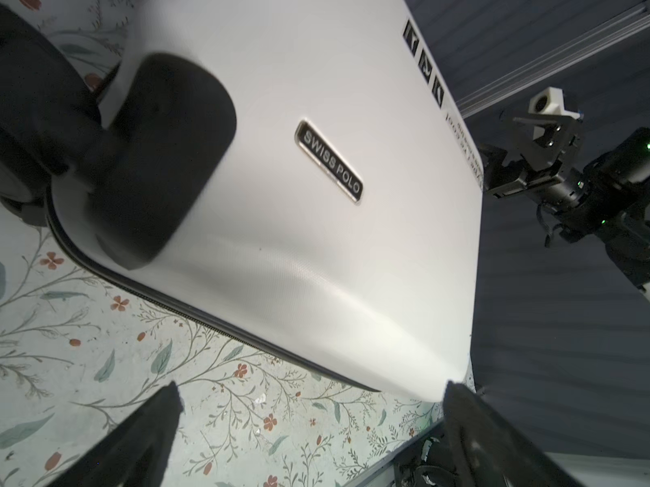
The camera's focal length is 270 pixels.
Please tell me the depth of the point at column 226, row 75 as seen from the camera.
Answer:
11.6 centimetres
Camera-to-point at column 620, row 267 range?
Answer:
35.7 centimetres
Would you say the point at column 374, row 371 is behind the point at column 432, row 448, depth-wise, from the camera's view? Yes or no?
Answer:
no
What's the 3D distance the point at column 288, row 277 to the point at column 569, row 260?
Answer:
75.4 centimetres
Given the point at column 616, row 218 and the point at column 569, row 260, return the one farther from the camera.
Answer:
the point at column 569, row 260
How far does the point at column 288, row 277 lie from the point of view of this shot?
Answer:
13.5 centimetres
